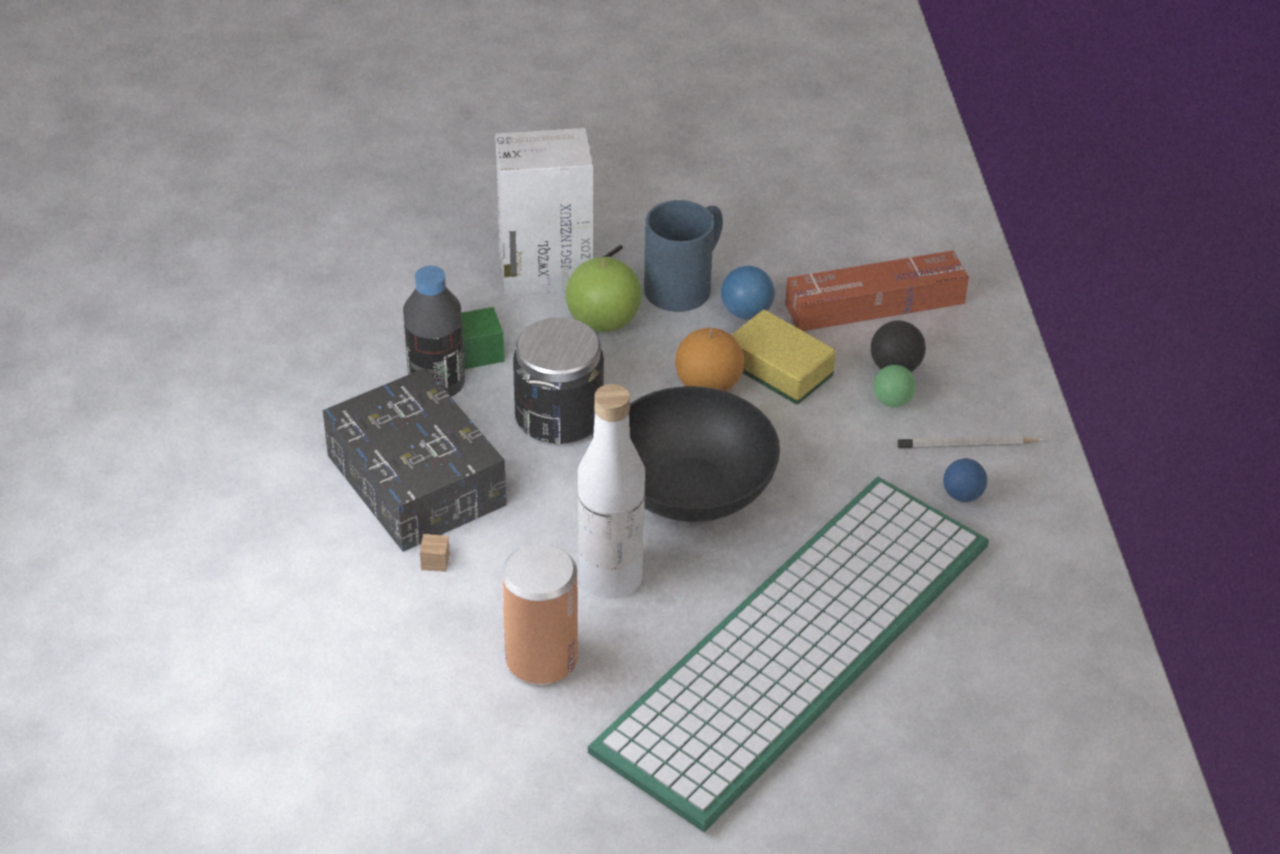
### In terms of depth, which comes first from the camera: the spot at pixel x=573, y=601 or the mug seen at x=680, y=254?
the spot at pixel x=573, y=601

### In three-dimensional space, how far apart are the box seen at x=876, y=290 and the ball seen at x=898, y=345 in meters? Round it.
0.1 m

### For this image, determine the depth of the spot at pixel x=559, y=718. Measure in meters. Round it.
2.0 m

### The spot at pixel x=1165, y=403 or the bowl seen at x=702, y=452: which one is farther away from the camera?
the spot at pixel x=1165, y=403

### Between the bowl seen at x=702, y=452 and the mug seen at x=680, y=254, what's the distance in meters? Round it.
0.2 m

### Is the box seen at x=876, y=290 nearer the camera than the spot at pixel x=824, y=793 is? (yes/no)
no

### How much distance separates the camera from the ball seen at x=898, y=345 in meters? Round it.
2.3 m

